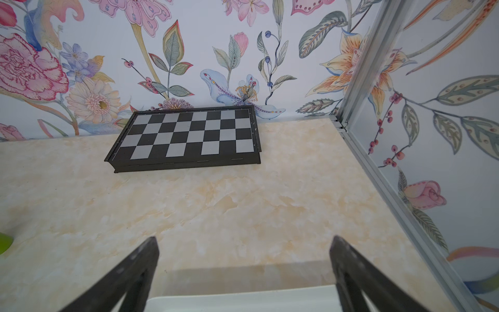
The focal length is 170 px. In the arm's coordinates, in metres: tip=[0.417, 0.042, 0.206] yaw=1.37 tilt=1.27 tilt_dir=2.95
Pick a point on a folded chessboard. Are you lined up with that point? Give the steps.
Folded chessboard: at (186, 138)
Going straight down, the gripper lands at: (248, 301)
Error right in the image ≈ -0.137 m
Error up in the image ≈ 0.265 m
Image right, in the arm's axes = (cos(yaw), sin(yaw)) = (cos(1.37), sin(1.37)) = (0.199, 0.980)
Image up, in the arm's axes = (-sin(yaw), cos(yaw)) = (-0.980, 0.199)
Move = error right × image right + error up × image up = -0.137 × (0.199, 0.980) + 0.265 × (-0.980, 0.199) = (-0.287, -0.082) m
Target = tip + move = (0.417, 0.042) + (-0.287, -0.082) = (0.130, -0.040) m
Distance to move = √((-0.287)² + (-0.082)²) = 0.298 m
Lined up (within 0.02 m)? 0.298 ≥ 0.02, so no
